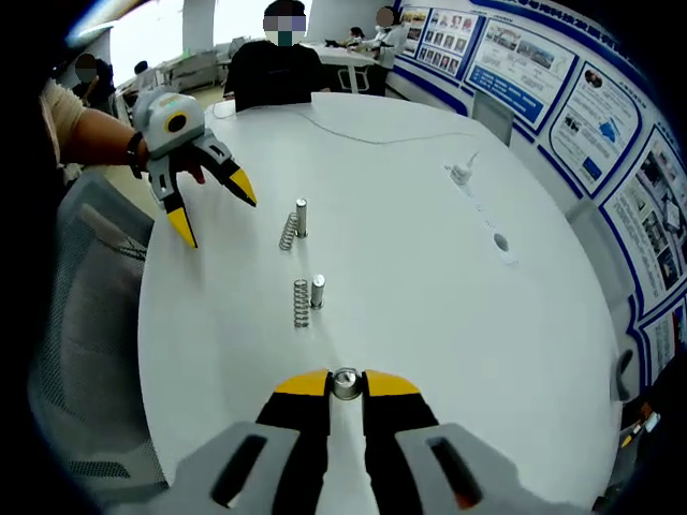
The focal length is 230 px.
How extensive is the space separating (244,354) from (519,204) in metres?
0.669

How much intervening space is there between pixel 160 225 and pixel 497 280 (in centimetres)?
54.0

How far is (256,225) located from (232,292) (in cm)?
9.9

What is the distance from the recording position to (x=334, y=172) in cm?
36.7

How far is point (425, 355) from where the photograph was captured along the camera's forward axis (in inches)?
9.23

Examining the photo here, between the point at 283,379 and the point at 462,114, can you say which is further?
the point at 462,114

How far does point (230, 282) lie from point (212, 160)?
14.7 cm

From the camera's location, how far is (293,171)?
353 mm

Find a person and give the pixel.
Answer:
(277, 63)

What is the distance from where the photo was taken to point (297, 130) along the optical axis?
0.432 metres

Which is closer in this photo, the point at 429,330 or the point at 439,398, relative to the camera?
the point at 439,398

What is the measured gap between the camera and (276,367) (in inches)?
8.01

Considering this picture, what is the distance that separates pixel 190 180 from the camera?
0.312 metres

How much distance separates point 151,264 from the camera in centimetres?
22.7

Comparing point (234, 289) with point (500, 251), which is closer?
point (234, 289)

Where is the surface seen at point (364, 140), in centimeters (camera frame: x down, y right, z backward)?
(-28.0, 3.7, -44.7)

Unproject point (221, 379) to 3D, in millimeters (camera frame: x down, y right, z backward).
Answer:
(115, -128, -184)

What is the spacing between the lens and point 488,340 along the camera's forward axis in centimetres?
25.5
